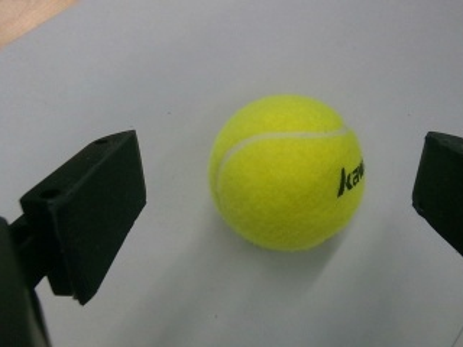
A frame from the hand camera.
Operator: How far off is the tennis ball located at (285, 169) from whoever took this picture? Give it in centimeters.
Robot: 10.7
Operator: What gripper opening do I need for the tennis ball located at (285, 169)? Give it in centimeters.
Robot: 6.0
